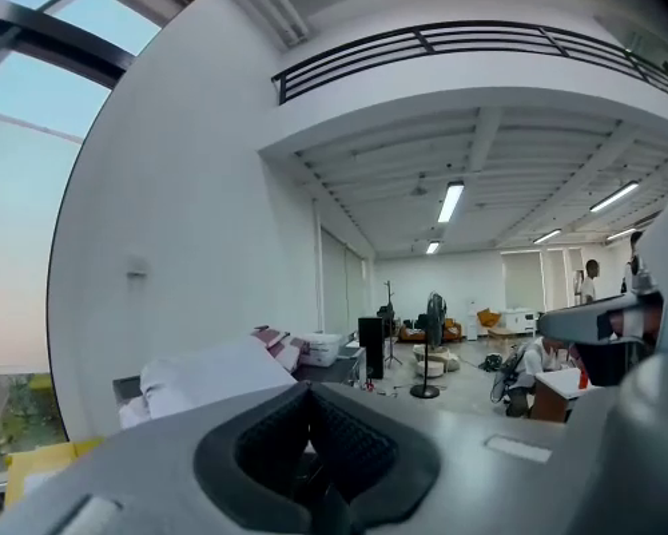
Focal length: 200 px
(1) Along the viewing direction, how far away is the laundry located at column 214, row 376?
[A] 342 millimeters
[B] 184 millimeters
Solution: A
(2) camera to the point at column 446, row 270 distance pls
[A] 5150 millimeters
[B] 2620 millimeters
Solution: A
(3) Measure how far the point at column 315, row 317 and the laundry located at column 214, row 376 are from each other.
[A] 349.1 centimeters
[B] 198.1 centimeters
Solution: B
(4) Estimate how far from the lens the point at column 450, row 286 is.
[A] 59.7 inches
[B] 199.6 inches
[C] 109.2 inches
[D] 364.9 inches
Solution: B
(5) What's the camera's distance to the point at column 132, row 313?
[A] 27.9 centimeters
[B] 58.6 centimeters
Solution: B
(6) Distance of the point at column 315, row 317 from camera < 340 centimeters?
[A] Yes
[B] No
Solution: A
